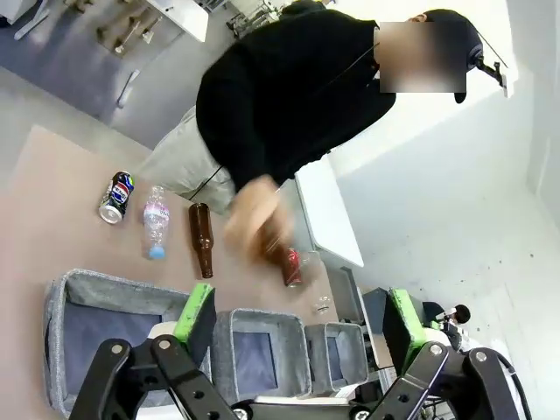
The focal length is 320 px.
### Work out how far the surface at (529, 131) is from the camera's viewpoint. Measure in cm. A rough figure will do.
221 cm

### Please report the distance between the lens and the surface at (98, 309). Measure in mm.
495 mm

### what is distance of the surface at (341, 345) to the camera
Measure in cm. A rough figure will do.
111 cm

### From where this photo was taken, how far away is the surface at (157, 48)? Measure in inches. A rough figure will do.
106 in

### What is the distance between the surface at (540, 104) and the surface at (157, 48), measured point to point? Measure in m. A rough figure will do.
3.59 m

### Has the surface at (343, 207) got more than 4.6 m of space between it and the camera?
nope

